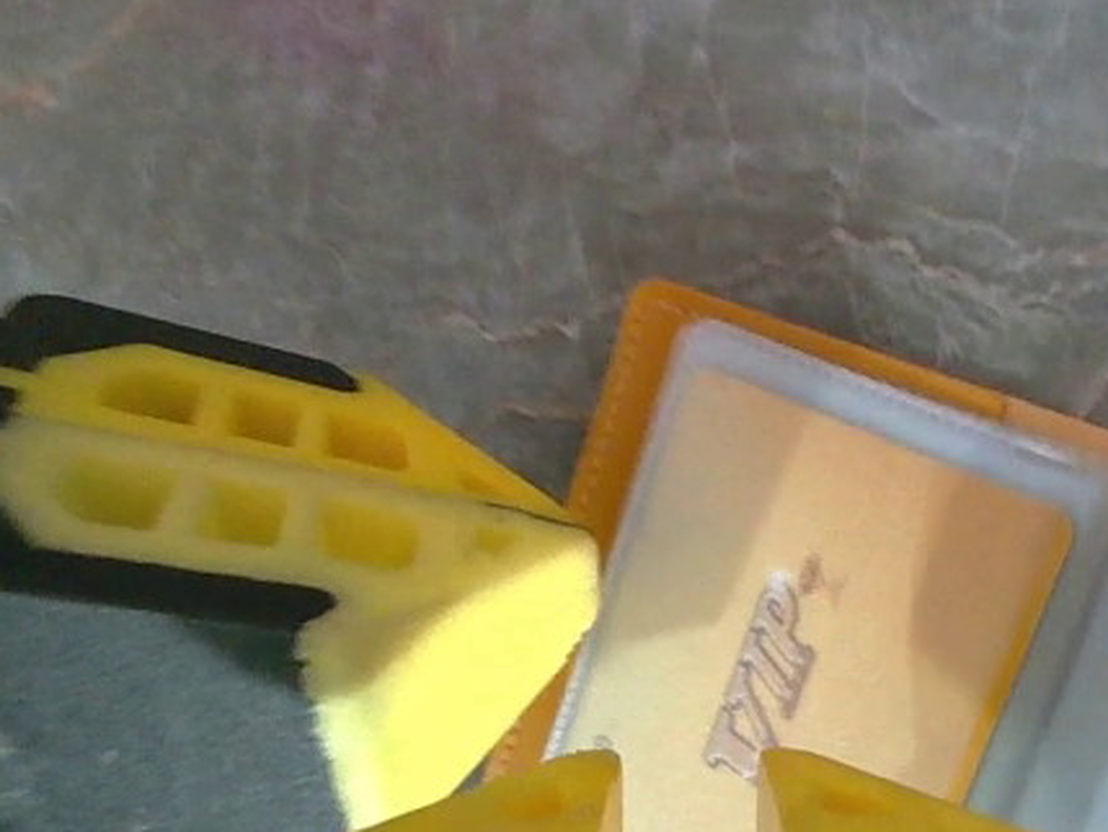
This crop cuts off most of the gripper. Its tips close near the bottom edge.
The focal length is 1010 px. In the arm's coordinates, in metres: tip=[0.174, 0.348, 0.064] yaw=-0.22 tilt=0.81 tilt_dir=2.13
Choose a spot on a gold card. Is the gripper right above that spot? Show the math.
Gold card: pixel (830, 592)
Going straight down, the gripper lands at: (886, 721)
Error right in the picture ≈ -0.009 m
Error up in the picture ≈ 0.015 m
Picture right, in the arm's axes = (cos(yaw), sin(yaw)) = (cos(-0.22), sin(-0.22)) = (0.976, -0.218)
Picture up, in the arm's axes = (-sin(yaw), cos(yaw)) = (0.218, 0.976)
Move = error right × picture right + error up × picture up = -0.009 × (0.976, -0.218) + 0.015 × (0.218, 0.976) = (-0.006, 0.017) m
Target = tip + move = (0.174, 0.348) + (-0.006, 0.017) = (0.168, 0.365) m
Distance to move = √((-0.006)² + 0.017²) = 0.018 m
Lined up (within 0.02 m)? 0.018 < 0.02, so yes
